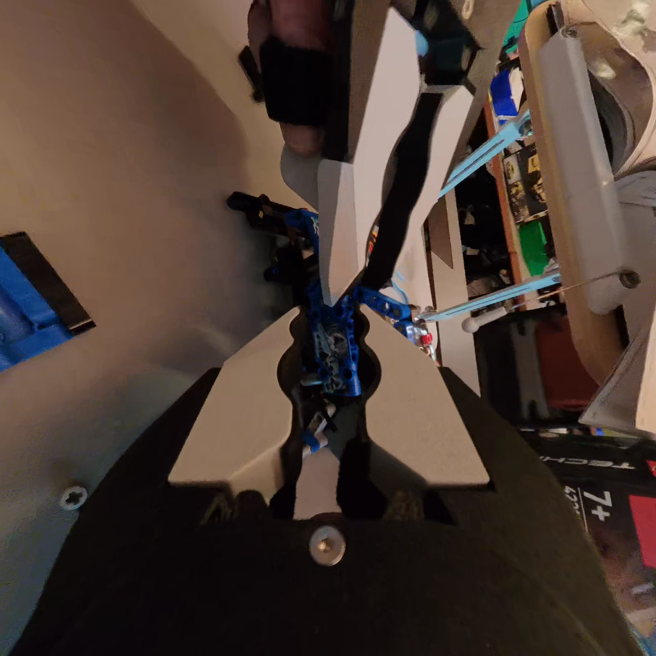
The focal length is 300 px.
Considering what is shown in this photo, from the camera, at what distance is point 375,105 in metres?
0.101

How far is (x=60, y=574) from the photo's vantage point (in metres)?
0.048

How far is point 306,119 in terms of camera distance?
114 mm

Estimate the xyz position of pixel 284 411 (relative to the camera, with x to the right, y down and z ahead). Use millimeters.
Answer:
(-11, 22, 77)

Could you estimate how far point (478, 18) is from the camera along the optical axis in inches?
4.35

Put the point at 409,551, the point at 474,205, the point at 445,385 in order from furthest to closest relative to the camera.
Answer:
the point at 474,205
the point at 445,385
the point at 409,551

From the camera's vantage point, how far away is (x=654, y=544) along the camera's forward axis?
12.7 cm

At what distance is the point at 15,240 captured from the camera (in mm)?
108

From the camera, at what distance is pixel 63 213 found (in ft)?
0.414

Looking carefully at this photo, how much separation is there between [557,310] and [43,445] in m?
1.459

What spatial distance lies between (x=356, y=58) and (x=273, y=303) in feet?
0.446

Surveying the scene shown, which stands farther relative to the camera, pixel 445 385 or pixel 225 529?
pixel 445 385

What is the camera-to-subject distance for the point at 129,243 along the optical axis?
0.143 m

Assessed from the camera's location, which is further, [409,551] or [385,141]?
[385,141]

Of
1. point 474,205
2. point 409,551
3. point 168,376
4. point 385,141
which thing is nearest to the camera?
point 409,551

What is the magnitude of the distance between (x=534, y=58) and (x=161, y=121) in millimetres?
284

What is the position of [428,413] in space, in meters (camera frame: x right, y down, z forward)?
(0.026, 0.022, 0.077)

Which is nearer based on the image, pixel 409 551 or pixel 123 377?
pixel 409 551

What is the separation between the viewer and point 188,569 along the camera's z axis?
0.149ft

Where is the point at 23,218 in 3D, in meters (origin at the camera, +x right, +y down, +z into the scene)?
(-0.115, -0.041, 0.116)

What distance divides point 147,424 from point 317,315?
94 mm

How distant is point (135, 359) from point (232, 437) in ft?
0.298

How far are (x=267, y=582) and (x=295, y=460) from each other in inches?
1.25
